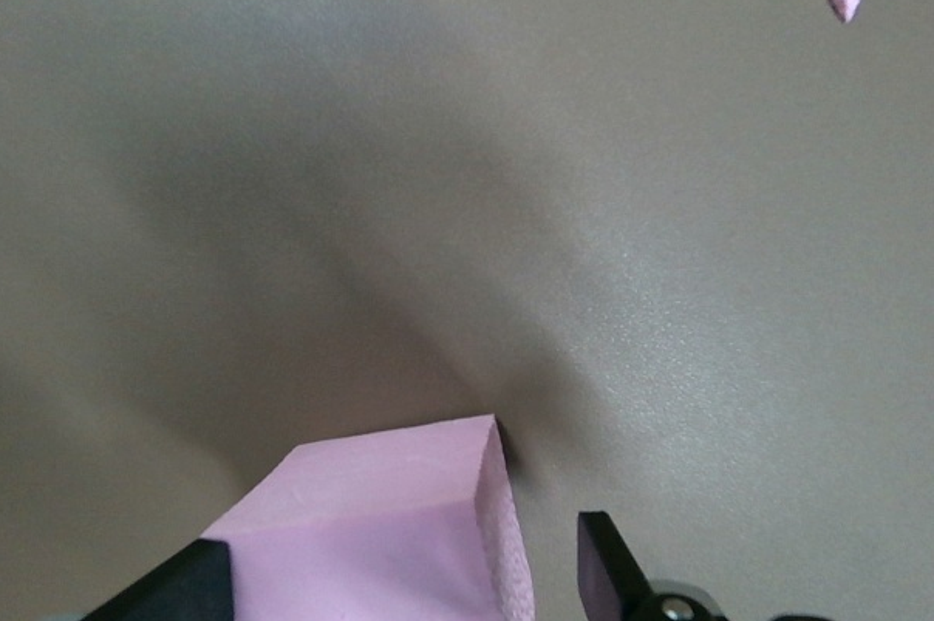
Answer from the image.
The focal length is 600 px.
The light pink block located at (379,552) within 2 cm of the fingers' ends? Write 1 for yes and 0 for no. 0
